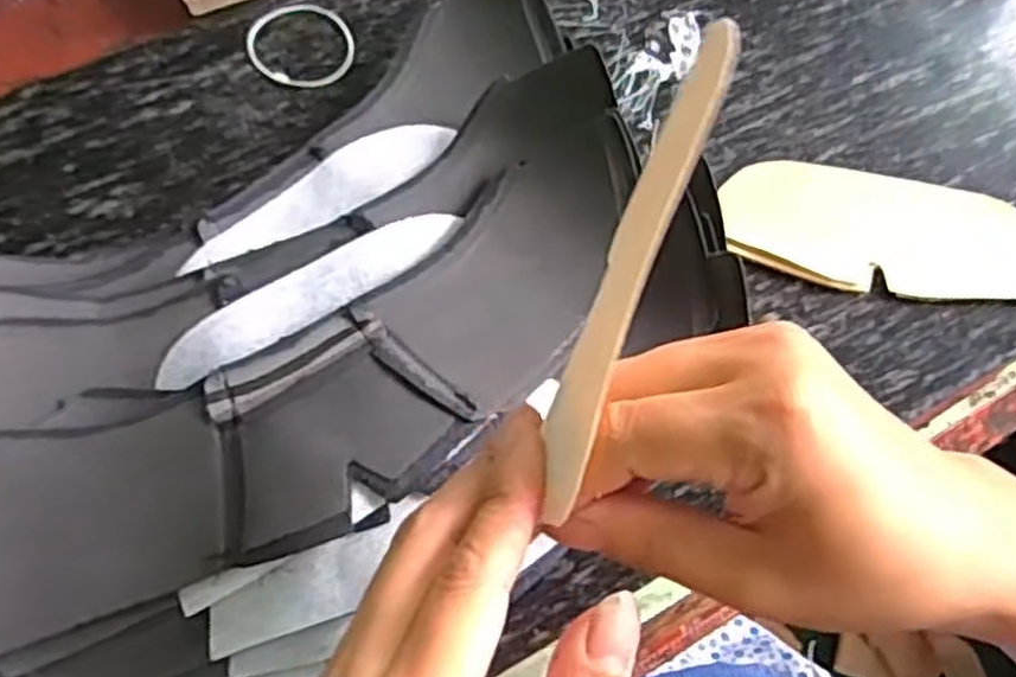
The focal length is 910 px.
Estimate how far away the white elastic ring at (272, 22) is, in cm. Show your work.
Edge pixels: (243, 48), (356, 48)
Physical size ≈ 5.9 cm
Size in the image = 356 - 243 = 113 px
Distance from the camera = focal length × physical size / size in the image = 910 × 5.9 / 113 = 47.5 cm
